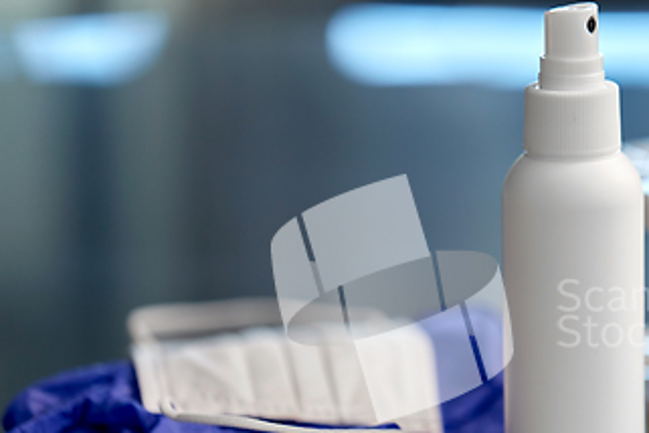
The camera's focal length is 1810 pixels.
Looking through the camera, the white spray bottle is about 20.5 inches away.
In camera coordinates, the spray nozzle has a depth of 20.1 inches.
Measured point to point, the white spray bottle at pixel column 575, row 288 and the white face mask at pixel column 286, row 373 are 5.2 inches apart.
